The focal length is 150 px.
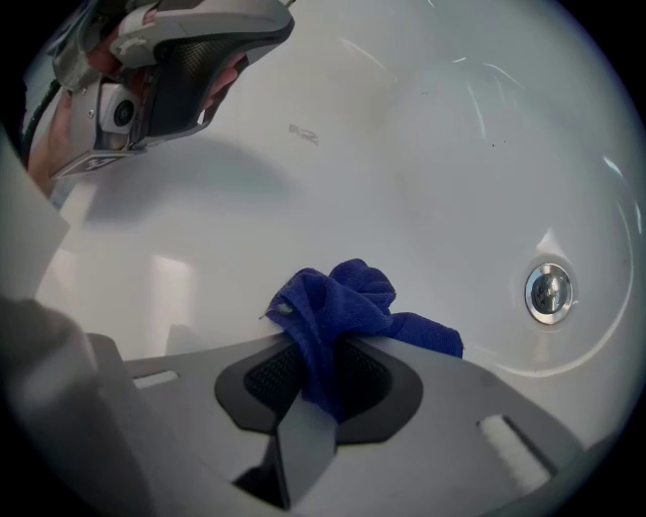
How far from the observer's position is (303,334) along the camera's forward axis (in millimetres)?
96

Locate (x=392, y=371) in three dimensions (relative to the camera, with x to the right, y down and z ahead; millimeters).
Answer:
(33, 50, 57)

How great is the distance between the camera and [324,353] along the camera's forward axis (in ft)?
0.32

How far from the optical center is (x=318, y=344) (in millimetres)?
97

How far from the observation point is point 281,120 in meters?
0.21

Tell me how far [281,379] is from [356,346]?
0.05 meters

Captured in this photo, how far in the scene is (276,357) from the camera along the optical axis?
0.07 m

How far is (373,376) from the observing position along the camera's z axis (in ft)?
0.22

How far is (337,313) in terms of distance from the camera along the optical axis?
98 mm

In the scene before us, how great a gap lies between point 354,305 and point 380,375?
0.05 m

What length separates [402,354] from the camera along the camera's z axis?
0.217 feet

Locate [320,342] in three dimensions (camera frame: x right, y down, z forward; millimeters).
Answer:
(1, 56, 98)
